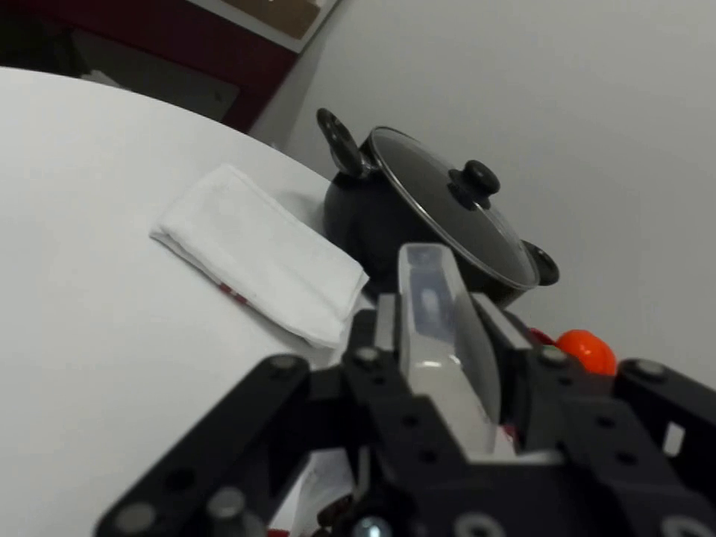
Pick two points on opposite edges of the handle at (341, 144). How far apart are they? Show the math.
Physical size ~ 7.3 cm
Edge pixels: (325, 108), (356, 177)
Size in pixels = sqrt((356 - 325)**2 + (177 - 108)**2) = 76 px
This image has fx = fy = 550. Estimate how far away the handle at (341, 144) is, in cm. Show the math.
Distance from the camera = focal length * physical size / size in pixels = 550 * 7.3 / 76 = 52.8 cm
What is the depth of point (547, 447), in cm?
11.1
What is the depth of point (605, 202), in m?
0.825
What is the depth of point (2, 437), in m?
0.259
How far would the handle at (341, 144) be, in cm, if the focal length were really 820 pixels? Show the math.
Distance from the camera = focal length * physical size / size in pixels = 820 * 7.3 / 76 = 78.8 cm
